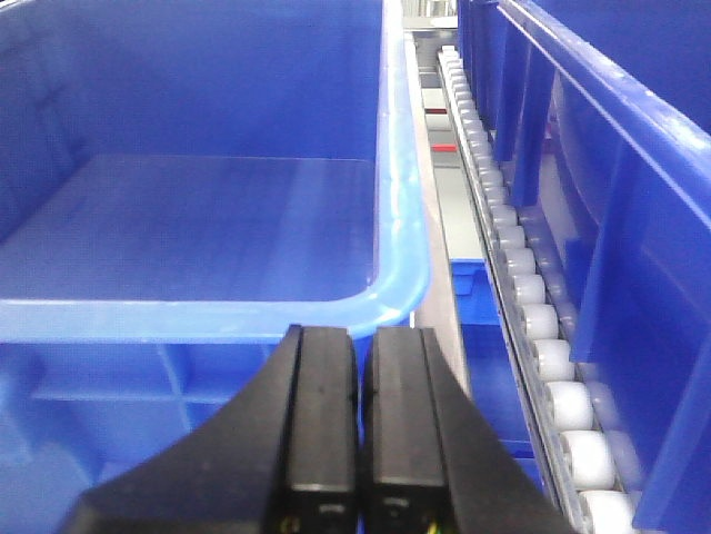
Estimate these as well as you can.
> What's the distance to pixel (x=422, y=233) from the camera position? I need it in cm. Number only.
16.9
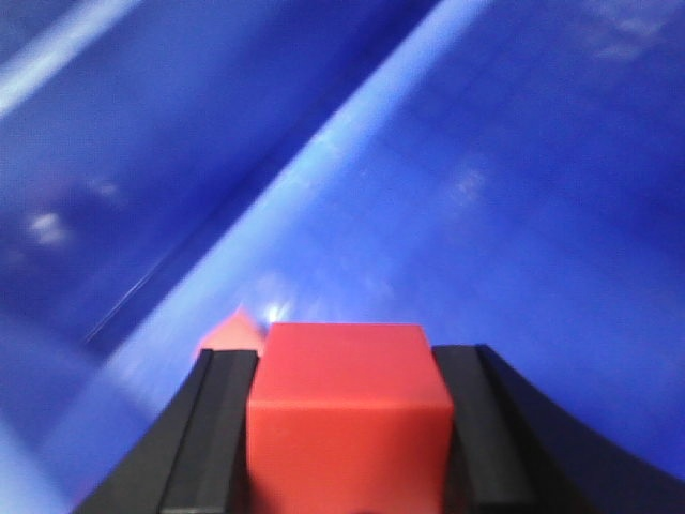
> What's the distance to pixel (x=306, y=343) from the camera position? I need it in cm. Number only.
10.6
